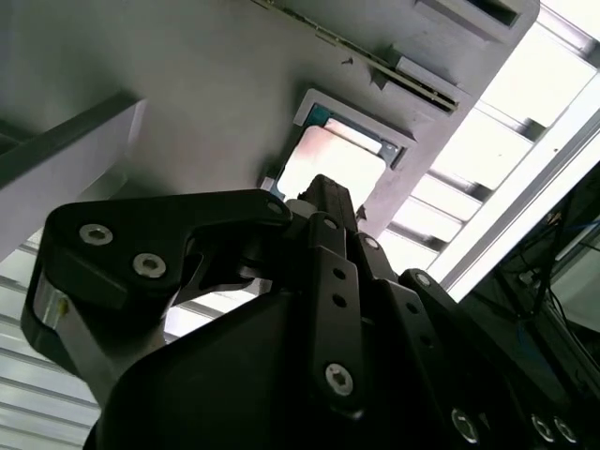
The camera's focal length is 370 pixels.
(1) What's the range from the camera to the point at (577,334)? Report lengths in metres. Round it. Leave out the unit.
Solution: 1.31
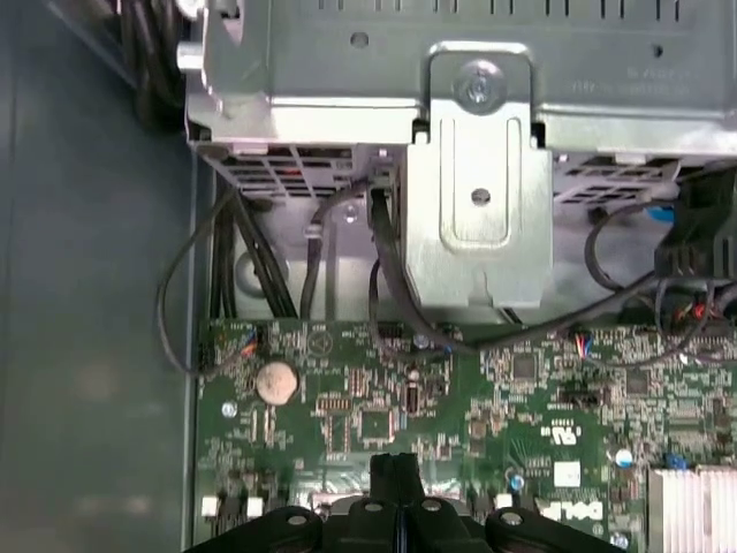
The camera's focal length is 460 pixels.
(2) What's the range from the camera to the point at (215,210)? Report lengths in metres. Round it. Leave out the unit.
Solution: 0.21
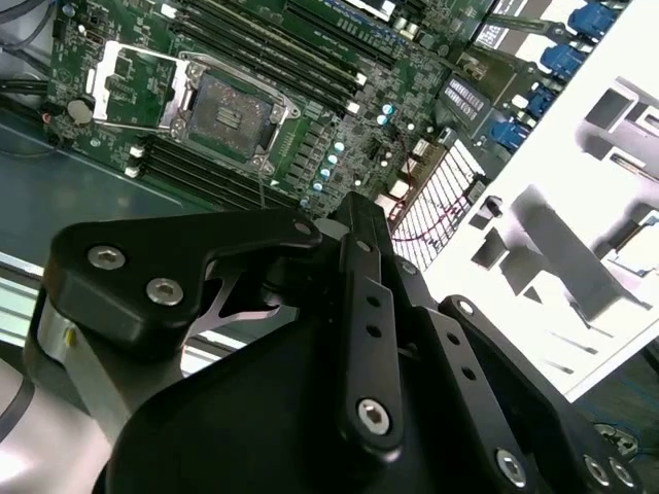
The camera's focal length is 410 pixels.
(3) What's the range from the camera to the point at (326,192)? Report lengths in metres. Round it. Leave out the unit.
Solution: 0.37
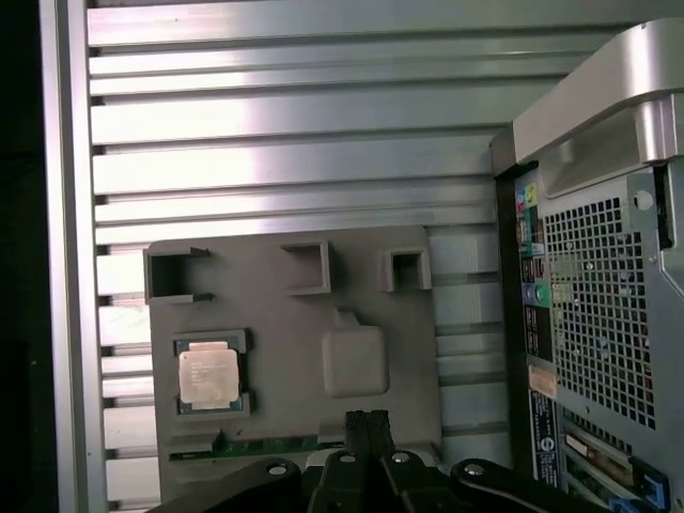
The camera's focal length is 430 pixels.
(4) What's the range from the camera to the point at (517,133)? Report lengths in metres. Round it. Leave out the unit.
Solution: 0.28
